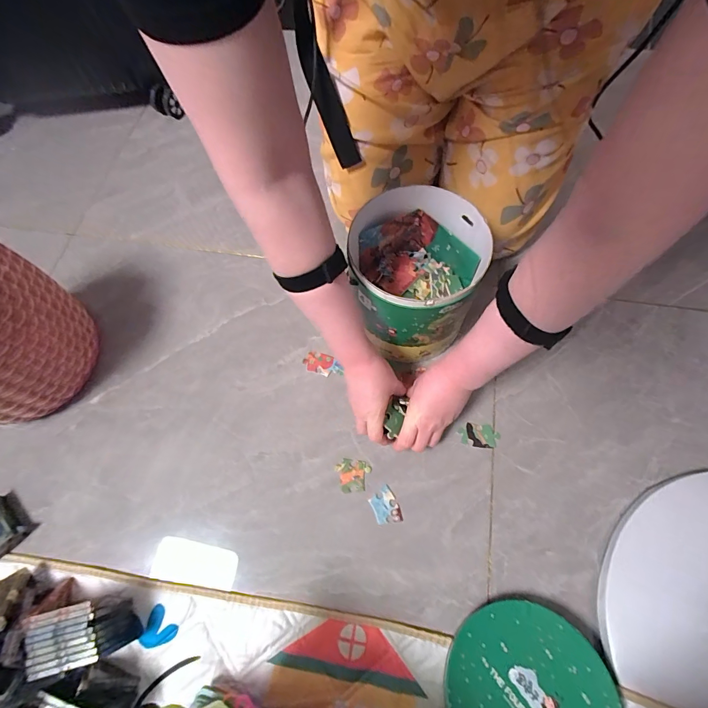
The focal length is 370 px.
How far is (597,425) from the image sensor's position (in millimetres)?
556

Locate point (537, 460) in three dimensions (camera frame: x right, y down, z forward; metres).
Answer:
(0.264, 0.153, 0.533)

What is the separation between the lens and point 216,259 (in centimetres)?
68.4

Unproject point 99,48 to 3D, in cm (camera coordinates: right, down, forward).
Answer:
(-49.3, -59.1, 71.9)

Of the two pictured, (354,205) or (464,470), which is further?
(354,205)

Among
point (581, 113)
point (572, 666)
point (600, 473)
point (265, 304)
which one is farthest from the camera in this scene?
point (265, 304)

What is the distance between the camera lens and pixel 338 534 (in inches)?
19.57

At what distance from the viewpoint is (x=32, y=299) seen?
0.48 metres

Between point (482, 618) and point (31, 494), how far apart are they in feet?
2.07

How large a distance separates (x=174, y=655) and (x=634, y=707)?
523 mm

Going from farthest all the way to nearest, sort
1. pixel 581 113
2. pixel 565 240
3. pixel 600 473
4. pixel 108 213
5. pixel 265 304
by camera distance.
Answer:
pixel 108 213 > pixel 265 304 > pixel 600 473 > pixel 581 113 > pixel 565 240

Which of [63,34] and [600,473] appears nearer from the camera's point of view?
[600,473]

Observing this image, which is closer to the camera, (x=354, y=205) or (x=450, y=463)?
(x=450, y=463)

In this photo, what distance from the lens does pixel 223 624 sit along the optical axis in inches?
18.10

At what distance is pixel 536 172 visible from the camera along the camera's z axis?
0.51 metres

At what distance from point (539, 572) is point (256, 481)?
395 mm

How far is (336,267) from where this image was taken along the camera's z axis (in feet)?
1.27

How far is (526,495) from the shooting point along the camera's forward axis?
512 mm

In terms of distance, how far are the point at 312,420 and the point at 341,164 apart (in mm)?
379

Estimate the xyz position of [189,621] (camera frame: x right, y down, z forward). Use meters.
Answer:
(-0.204, 0.334, 0.463)

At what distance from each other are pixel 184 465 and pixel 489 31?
0.68 metres

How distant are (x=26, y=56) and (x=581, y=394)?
120.5 centimetres

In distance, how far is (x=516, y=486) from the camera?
0.52 metres
